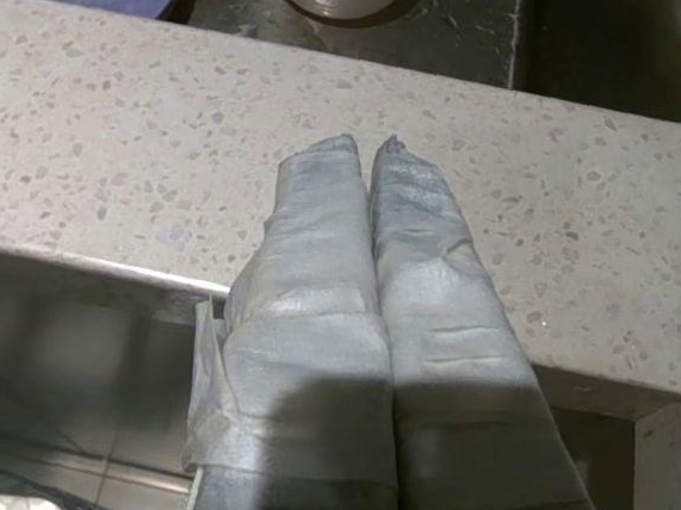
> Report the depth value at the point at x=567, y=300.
25.1cm
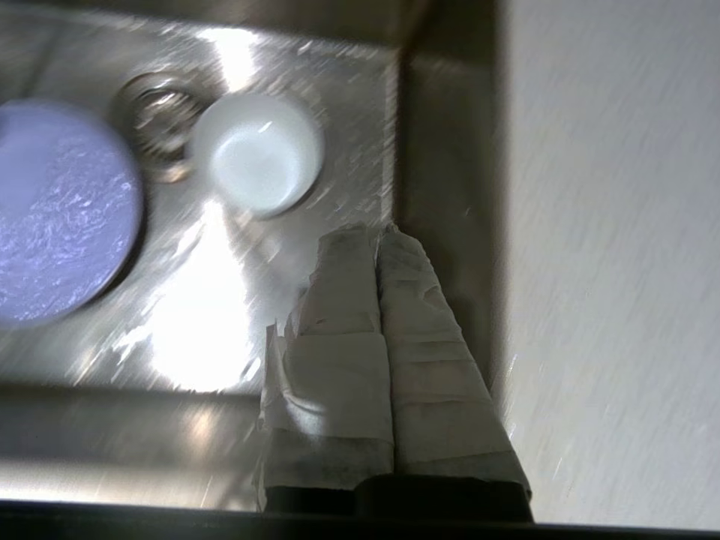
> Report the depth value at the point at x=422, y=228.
43.7cm
